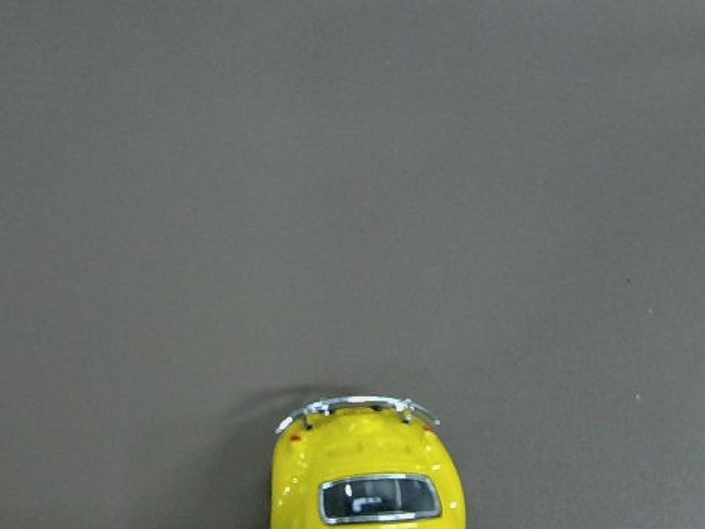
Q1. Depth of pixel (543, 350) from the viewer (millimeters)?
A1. About 203 mm

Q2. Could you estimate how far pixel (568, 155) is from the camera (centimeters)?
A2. About 22.3 cm

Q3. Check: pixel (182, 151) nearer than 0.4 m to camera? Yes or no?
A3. Yes

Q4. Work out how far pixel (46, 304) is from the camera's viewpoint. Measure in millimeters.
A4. About 187 mm

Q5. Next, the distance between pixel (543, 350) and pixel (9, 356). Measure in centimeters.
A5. About 15.0 cm

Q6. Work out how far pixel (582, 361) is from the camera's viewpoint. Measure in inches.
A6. About 8.0 in

